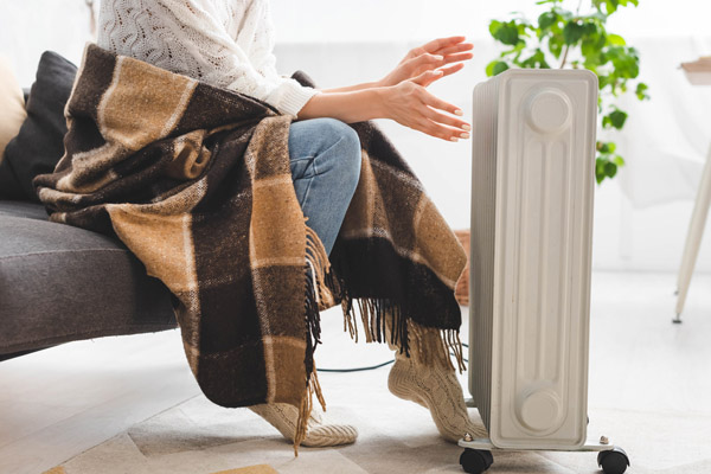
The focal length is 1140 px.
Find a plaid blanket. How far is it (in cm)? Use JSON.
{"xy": [250, 229], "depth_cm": 162.6}
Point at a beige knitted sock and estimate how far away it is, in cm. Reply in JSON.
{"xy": [431, 389], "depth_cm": 177.8}
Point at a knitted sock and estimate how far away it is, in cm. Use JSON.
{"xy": [313, 429], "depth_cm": 175.3}
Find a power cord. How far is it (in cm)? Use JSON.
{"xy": [371, 365], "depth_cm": 231.3}
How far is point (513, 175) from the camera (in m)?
1.545
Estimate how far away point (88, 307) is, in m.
1.552
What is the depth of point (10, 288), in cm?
145.0
